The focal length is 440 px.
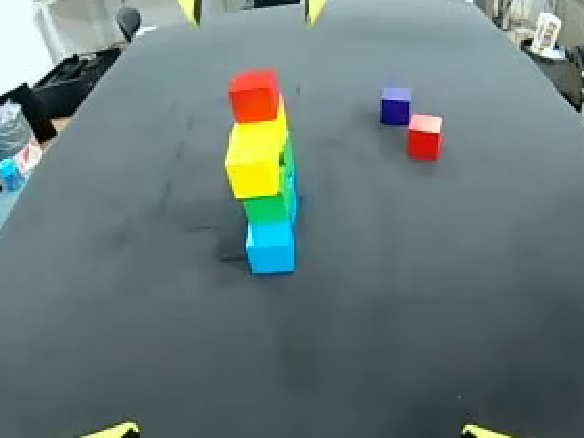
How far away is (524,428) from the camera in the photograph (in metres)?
0.215

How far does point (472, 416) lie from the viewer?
228 millimetres

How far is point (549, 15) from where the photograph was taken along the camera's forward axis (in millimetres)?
1636

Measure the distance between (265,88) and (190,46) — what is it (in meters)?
0.500

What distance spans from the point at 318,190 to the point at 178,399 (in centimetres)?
21.5

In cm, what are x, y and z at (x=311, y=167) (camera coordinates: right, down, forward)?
(1.9, -4.9, 41.7)

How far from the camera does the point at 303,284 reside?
318 millimetres

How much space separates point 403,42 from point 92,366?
594 mm

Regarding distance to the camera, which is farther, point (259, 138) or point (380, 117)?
point (380, 117)

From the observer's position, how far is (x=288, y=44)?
659 mm

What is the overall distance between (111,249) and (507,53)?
0.602 m

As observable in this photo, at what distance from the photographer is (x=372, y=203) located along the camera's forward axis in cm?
37.1

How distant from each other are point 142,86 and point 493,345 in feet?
1.941

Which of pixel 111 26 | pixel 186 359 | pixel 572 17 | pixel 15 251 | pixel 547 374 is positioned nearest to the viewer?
pixel 547 374

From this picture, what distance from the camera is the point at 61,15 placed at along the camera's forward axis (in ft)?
8.705

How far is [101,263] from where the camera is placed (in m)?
0.363

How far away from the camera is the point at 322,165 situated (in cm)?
41.8

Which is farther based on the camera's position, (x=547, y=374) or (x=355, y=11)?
(x=355, y=11)

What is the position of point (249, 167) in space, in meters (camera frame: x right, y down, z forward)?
(-0.028, -0.034, 0.285)

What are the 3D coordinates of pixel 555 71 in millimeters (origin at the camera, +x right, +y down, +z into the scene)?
(1220, -728, 1716)

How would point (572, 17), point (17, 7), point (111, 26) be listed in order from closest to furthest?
1. point (572, 17)
2. point (17, 7)
3. point (111, 26)

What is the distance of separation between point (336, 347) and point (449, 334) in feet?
0.250

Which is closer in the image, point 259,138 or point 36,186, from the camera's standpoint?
point 259,138
